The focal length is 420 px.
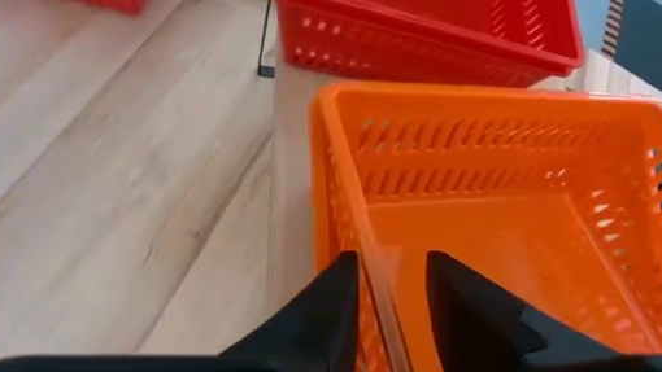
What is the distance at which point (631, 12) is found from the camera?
6.669 feet

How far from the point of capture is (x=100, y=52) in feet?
1.24

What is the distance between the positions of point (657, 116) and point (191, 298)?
12.18 inches

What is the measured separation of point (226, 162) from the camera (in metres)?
0.36

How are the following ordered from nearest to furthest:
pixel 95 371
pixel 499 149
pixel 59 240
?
pixel 95 371, pixel 499 149, pixel 59 240

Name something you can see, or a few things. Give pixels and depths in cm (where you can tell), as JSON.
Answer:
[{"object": "red basket", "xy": [426, 11]}, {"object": "orange basket", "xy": [531, 230], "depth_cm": 20.6}]

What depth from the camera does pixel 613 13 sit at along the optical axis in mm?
1989

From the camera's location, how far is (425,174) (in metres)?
0.19

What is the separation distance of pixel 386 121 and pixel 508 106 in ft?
0.17

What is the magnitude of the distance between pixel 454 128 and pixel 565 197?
9.2 centimetres

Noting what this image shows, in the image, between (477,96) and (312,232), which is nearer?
(477,96)

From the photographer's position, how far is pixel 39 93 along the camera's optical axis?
0.35 meters

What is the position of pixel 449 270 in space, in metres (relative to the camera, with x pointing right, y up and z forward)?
(0.026, -0.018, 0.090)

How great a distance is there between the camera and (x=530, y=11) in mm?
243

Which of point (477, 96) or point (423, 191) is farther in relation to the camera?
point (423, 191)

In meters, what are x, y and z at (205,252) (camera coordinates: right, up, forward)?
(-0.096, -0.051, 0.332)

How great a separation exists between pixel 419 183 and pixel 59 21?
0.36m

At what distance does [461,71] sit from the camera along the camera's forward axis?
0.715 ft
